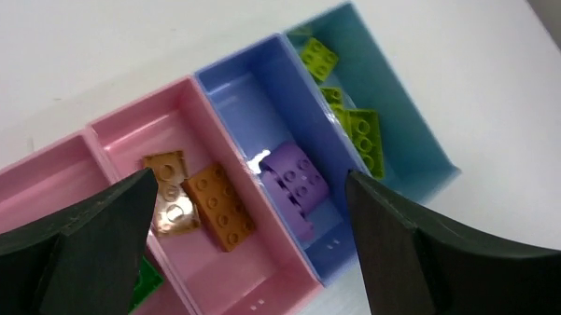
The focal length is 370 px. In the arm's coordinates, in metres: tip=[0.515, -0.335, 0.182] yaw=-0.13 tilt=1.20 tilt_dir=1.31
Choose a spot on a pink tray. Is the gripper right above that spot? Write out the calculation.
Pink tray: pixel (242, 291)
Where the gripper would land: (202, 210)
Offset right in the picture ≈ 0.037 m
Offset up in the picture ≈ -0.060 m
Picture right, in the arm's axes = (cos(yaw), sin(yaw)) = (cos(-0.13), sin(-0.13)) = (0.992, -0.130)
Picture up, in the arm's axes = (-sin(yaw), cos(yaw)) = (0.130, 0.992)
Move = offset right × picture right + offset up × picture up = 0.037 × (0.992, -0.130) + (-0.060) × (0.130, 0.992) = (0.029, -0.064) m
Goal = tip + move = (0.515, -0.335) + (0.029, -0.064) = (0.544, -0.399) m
Distance to move = √(0.029² + (-0.064)²) = 0.070 m
Lined up (within 0.02 m)? 0.070 ≥ 0.02, so no
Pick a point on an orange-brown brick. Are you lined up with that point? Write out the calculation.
Orange-brown brick: pixel (209, 188)
Where the gripper would land: (202, 210)
Offset right in the picture ≈ 0.005 m
Offset up in the picture ≈ 0.017 m
Picture right, in the arm's axes = (cos(yaw), sin(yaw)) = (cos(-0.13), sin(-0.13)) = (0.992, -0.130)
Picture up, in the arm's axes = (-sin(yaw), cos(yaw)) = (0.130, 0.992)
Move = offset right × picture right + offset up × picture up = 0.005 × (0.992, -0.130) + 0.017 × (0.130, 0.992) = (0.007, 0.016) m
Goal = tip + move = (0.515, -0.335) + (0.007, 0.016) = (0.522, -0.319) m
Distance to move = √(0.007² + 0.016²) = 0.017 m
Lined up (within 0.02 m)? 0.017 < 0.02, so yes
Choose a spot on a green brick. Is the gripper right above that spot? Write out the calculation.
Green brick: pixel (319, 60)
Where the gripper would land: (202, 210)
Offset right in the picture ≈ 0.100 m
Offset up in the picture ≈ 0.136 m
Picture right, in the arm's axes = (cos(yaw), sin(yaw)) = (cos(-0.13), sin(-0.13)) = (0.992, -0.130)
Picture up, in the arm's axes = (-sin(yaw), cos(yaw)) = (0.130, 0.992)
Move = offset right × picture right + offset up × picture up = 0.100 × (0.992, -0.130) + 0.136 × (0.130, 0.992) = (0.117, 0.122) m
Goal = tip + move = (0.515, -0.335) + (0.117, 0.122) = (0.632, -0.213) m
Distance to move = √(0.117² + 0.122²) = 0.169 m
Lined up (within 0.02 m)? 0.169 ≥ 0.02, so no
